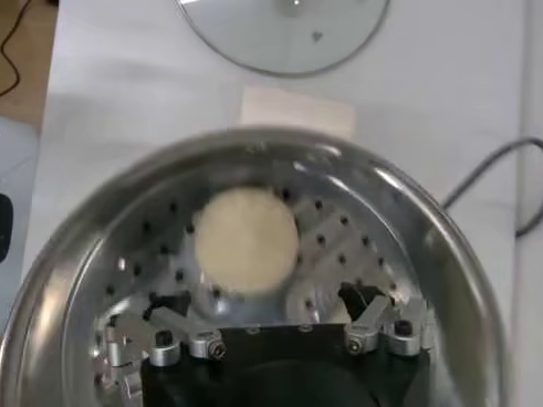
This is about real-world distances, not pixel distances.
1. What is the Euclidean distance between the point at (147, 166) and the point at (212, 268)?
About 85 millimetres apart.
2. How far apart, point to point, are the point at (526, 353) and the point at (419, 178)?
About 257 millimetres, straight-line.
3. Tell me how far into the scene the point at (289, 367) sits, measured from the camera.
Approximately 137 millimetres.
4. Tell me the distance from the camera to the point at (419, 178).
I'd say 467 millimetres.
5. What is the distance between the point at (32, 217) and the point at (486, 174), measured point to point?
About 553 millimetres, straight-line.
